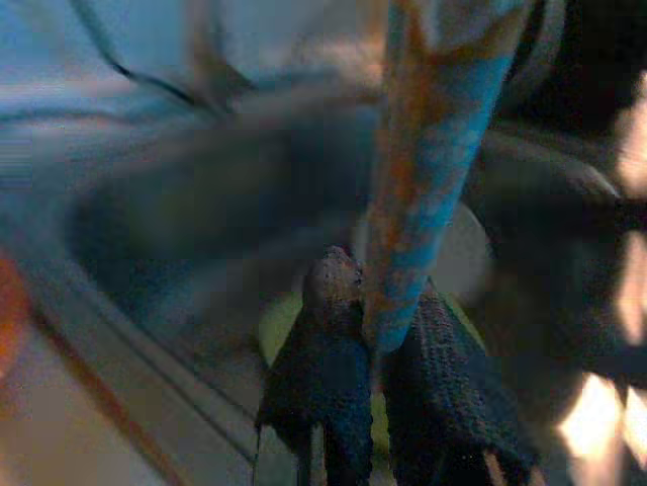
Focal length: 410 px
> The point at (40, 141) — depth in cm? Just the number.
34.7
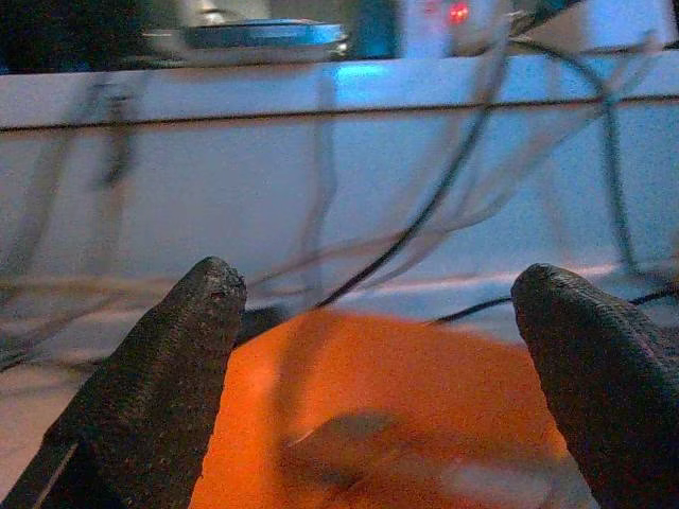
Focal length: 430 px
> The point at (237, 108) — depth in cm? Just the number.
33.7
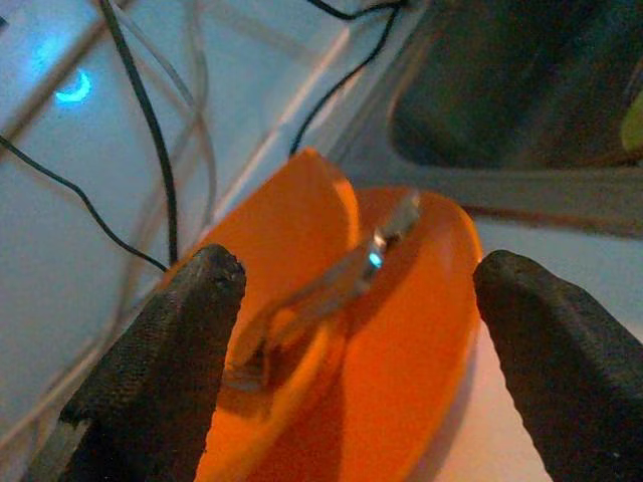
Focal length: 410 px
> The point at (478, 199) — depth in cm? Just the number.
21.3
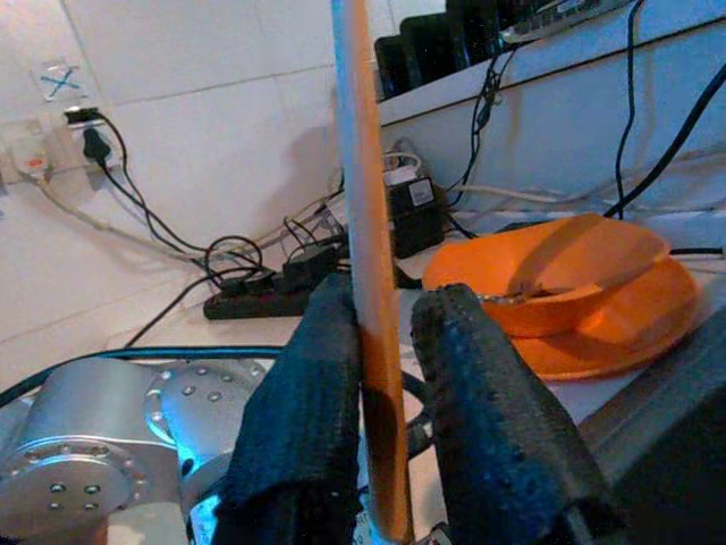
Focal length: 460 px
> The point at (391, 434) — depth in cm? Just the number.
8.6
